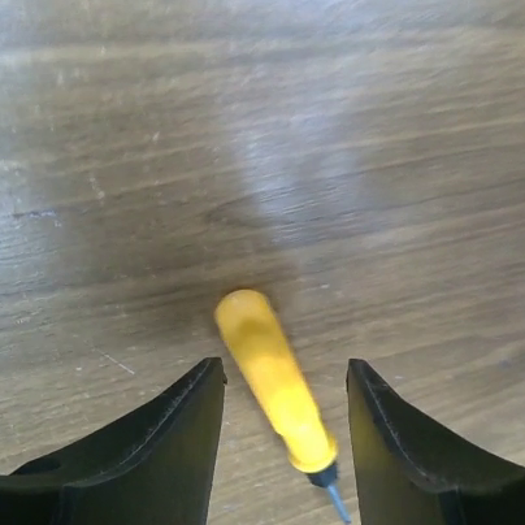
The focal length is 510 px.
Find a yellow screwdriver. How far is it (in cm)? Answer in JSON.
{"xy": [273, 393], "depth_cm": 16.3}
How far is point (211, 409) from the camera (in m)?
0.13
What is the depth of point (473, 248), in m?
0.18
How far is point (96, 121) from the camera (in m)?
0.11
